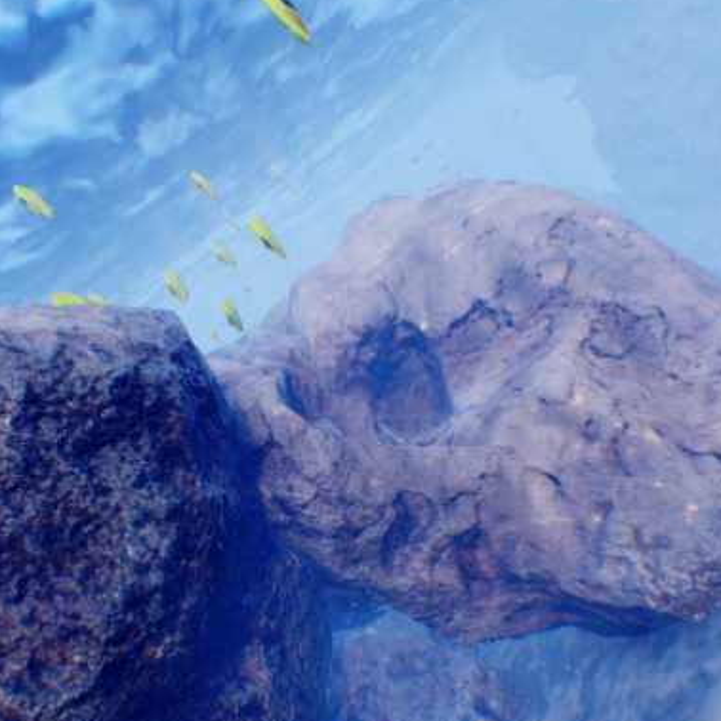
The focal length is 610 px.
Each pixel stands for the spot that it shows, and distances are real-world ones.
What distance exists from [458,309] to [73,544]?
5947 mm

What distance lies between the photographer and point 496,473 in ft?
22.1

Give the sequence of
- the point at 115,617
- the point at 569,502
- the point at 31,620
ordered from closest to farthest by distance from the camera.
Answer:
the point at 31,620
the point at 115,617
the point at 569,502

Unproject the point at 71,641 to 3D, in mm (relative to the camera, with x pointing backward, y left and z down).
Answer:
(-3475, 1820, 1771)

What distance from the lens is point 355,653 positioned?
8506 mm

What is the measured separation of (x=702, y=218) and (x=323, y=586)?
87.2 feet

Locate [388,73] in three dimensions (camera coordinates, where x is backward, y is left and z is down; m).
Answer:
(-29.25, -1.01, -12.36)

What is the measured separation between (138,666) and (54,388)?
1.99m

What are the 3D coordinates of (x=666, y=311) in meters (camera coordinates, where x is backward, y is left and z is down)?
(-7.42, -3.41, -0.47)

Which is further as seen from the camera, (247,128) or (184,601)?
(247,128)

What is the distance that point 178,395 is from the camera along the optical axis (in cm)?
458

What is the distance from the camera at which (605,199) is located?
32287mm

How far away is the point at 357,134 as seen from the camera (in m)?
36.2

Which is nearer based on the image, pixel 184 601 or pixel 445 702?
pixel 184 601

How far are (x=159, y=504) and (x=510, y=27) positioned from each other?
33939 mm

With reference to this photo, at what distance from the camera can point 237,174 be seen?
88.8 feet

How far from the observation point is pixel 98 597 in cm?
368

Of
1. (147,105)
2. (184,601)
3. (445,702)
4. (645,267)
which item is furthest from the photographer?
(147,105)

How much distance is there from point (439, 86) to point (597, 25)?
11259mm

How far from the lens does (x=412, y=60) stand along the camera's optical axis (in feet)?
98.8

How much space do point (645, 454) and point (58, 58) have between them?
12314 millimetres

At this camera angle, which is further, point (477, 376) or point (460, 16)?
point (460, 16)

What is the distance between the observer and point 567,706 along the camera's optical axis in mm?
6401
